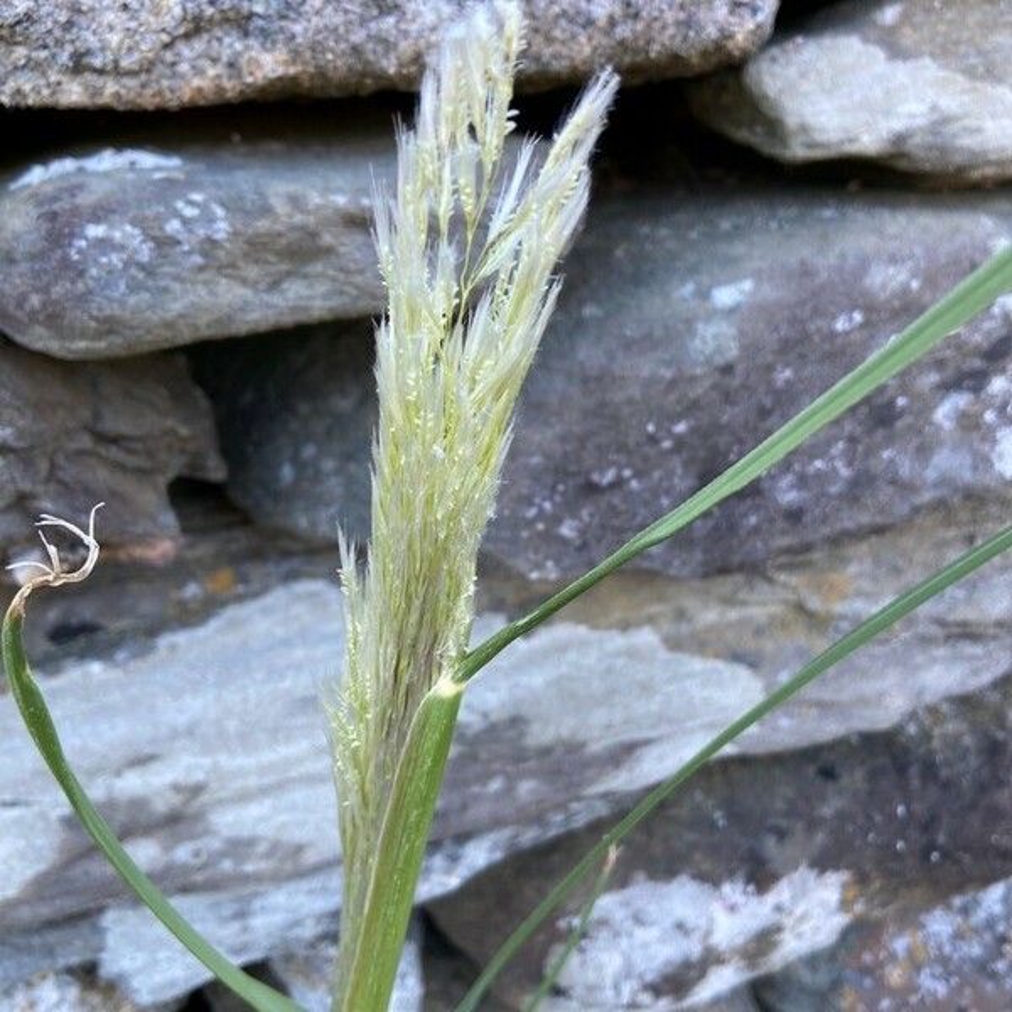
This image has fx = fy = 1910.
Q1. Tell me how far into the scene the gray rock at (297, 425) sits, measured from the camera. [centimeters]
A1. 58.9 cm.

